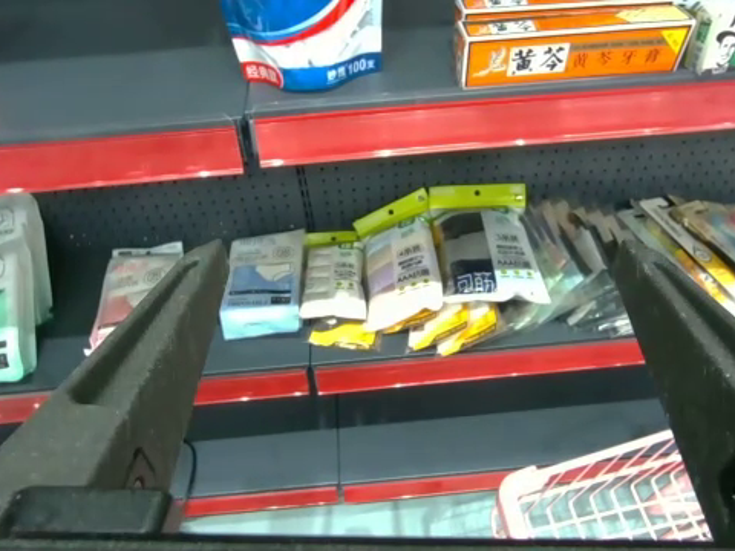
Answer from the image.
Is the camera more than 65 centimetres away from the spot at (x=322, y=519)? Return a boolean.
true
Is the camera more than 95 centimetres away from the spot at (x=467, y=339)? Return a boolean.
false
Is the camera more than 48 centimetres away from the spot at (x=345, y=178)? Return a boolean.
true
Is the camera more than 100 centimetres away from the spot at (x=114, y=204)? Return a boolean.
false
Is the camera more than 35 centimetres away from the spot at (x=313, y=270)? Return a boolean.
true
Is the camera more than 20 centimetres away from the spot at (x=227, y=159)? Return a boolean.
true
